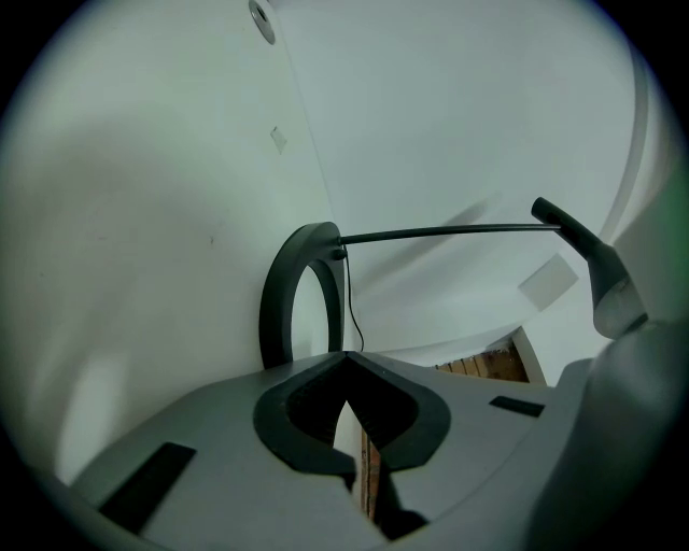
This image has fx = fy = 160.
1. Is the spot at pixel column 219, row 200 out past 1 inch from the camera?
Yes.
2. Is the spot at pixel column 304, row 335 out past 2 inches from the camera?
Yes.
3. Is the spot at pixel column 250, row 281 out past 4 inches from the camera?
No.
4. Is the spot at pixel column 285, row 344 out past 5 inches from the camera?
No.
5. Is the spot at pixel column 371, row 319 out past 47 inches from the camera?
No.
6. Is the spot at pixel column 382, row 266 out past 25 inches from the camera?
No.
